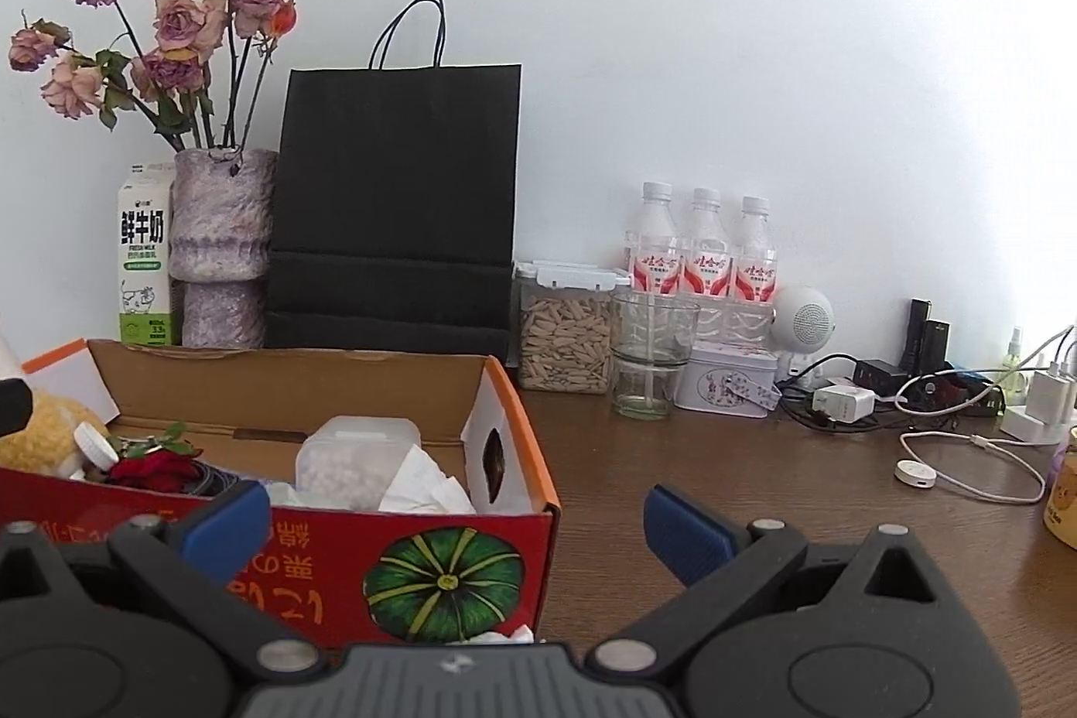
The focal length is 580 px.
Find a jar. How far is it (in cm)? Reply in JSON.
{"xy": [563, 299], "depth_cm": 56.3}
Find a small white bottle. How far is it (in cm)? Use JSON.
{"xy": [658, 254], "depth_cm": 59.9}
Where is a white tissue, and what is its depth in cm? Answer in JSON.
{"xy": [421, 488], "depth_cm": 27.0}
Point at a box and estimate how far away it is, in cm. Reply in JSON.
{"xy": [249, 408], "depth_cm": 41.4}
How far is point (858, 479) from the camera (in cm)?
37.7
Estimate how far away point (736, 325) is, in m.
0.604
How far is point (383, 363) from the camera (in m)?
0.407
